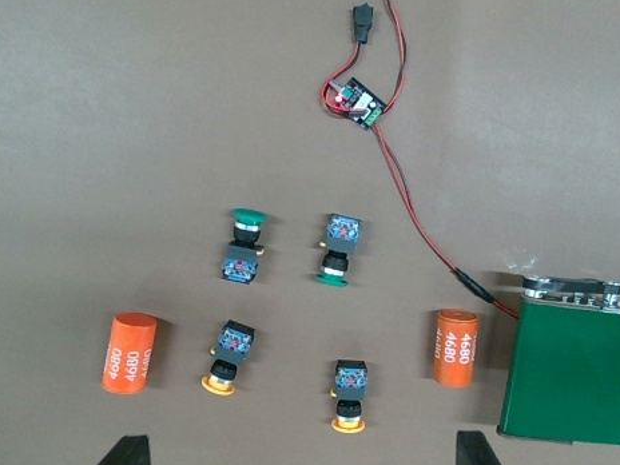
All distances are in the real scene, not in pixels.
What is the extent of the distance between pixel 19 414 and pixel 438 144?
0.590 m

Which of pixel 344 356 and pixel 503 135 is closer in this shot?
pixel 503 135

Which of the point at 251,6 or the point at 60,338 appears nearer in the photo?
the point at 251,6

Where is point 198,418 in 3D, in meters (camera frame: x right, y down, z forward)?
(-0.134, 0.226, 0.628)

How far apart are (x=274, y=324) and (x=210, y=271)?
0.096 m

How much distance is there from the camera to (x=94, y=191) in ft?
1.958

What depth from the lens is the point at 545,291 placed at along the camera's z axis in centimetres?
53.1

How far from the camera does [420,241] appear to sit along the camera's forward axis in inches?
23.40

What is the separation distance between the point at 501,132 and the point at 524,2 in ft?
0.466

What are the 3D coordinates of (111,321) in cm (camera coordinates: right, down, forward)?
(-23.1, 10.4, 61.6)

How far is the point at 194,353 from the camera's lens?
0.619 metres

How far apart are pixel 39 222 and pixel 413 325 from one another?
1.464 ft

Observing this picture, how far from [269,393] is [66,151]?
361 millimetres

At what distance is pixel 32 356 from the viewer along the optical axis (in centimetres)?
62.2

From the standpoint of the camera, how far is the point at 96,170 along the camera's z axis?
59.4cm

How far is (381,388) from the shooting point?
0.617m

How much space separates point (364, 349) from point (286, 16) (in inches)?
15.20

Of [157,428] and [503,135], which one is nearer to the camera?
[503,135]

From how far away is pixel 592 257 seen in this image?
1.935ft

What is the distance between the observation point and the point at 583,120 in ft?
1.874

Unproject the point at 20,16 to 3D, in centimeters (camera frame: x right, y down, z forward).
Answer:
(-30.8, -23.1, 57.6)
